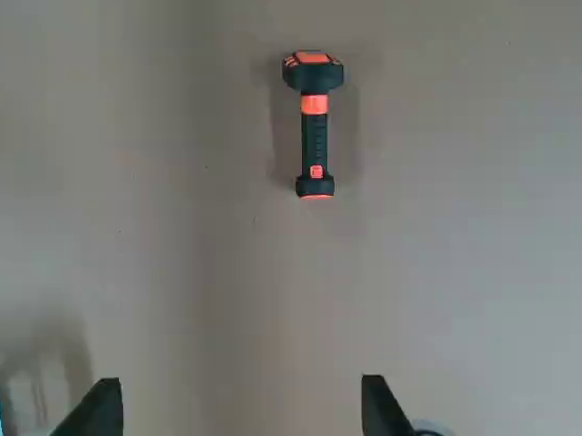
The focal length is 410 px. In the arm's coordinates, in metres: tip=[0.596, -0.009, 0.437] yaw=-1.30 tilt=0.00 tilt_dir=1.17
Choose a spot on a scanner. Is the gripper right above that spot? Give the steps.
Scanner: pixel (314, 122)
Spot straight below the gripper: (263, 239)
Gap right in the picture ≈ 0.063 m
Gap up in the picture ≈ 0.151 m
Picture right, in the arm's axes = (cos(yaw), sin(yaw)) = (cos(-1.30), sin(-1.30)) = (0.267, -0.964)
Picture up, in the arm's axes = (-sin(yaw), cos(yaw)) = (0.964, 0.267)
Move = gap right · picture right + gap up · picture up = 0.063 · (0.267, -0.964) + 0.151 · (0.964, 0.267) = (0.162, -0.020) m
Goal = tip + move = (0.596, -0.009) + (0.162, -0.020) = (0.758, -0.029) m
Distance to move = √(0.162² + (-0.020)²) = 0.163 m
Lined up (within 0.02 m)? 0.163 ≥ 0.02, so no
